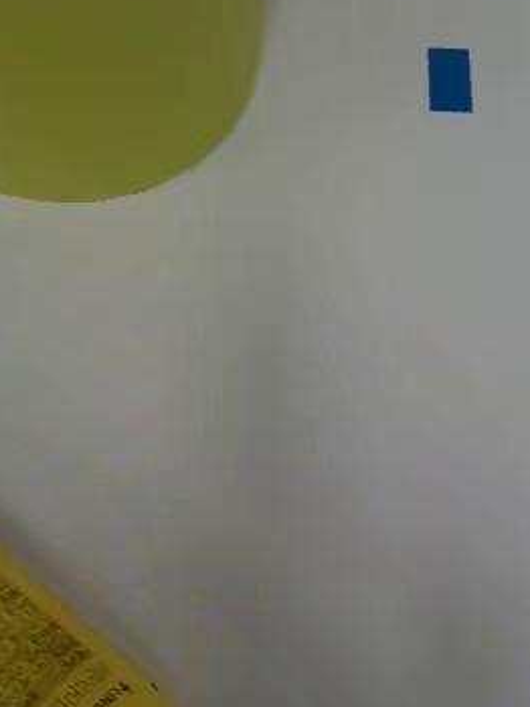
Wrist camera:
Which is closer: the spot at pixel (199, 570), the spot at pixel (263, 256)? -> Between the spot at pixel (199, 570) and the spot at pixel (263, 256), the lens is nearest to the spot at pixel (199, 570).
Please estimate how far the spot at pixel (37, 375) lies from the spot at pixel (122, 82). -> As the crow flies, the spot at pixel (37, 375) to the spot at pixel (122, 82) is 4.3 inches.
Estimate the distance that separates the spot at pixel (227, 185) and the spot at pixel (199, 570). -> The distance separating the spot at pixel (227, 185) and the spot at pixel (199, 570) is roughly 6.5 inches.
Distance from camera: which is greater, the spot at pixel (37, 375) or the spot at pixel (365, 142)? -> Looking at the spot at pixel (37, 375) and the spot at pixel (365, 142), the one further back is the spot at pixel (365, 142).
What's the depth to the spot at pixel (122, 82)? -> Measured from the camera, the spot at pixel (122, 82) is 11.2 inches away.
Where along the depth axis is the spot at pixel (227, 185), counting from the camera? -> Seen from the camera, the spot at pixel (227, 185) lies at a depth of 13.7 inches.
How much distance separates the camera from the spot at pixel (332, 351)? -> In camera coordinates, the spot at pixel (332, 351) has a depth of 12.1 inches.
